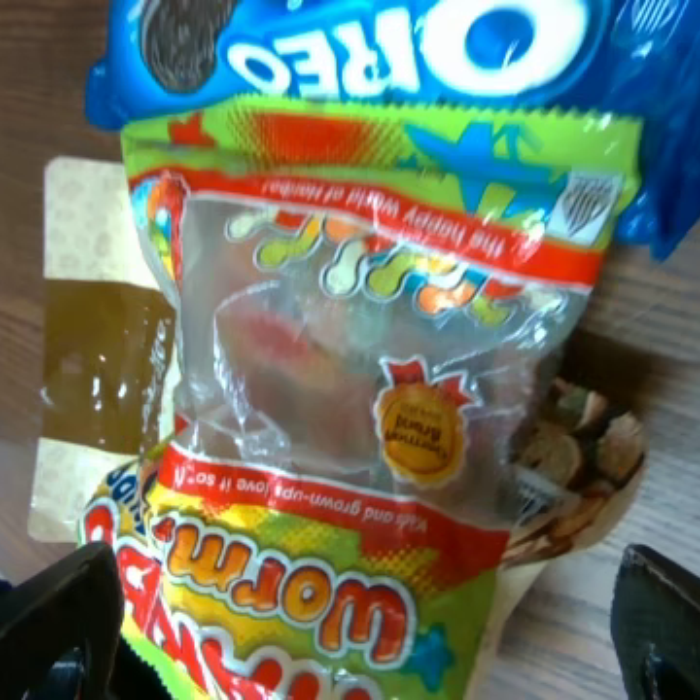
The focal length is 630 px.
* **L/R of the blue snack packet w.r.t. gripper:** Right
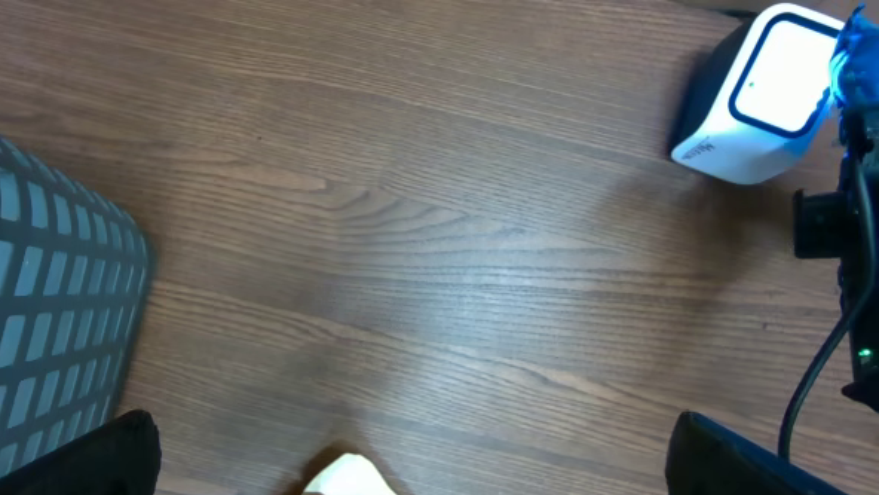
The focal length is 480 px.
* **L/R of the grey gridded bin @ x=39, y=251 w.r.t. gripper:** Left
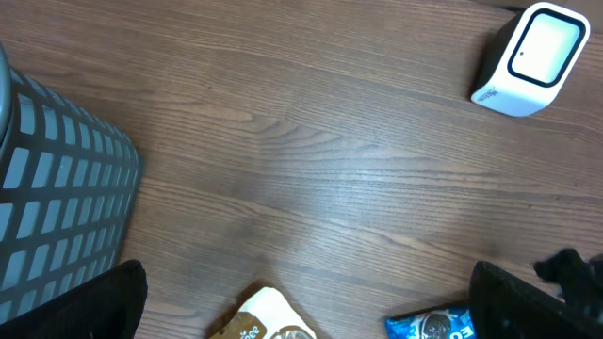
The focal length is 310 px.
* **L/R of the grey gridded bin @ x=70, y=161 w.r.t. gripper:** Left
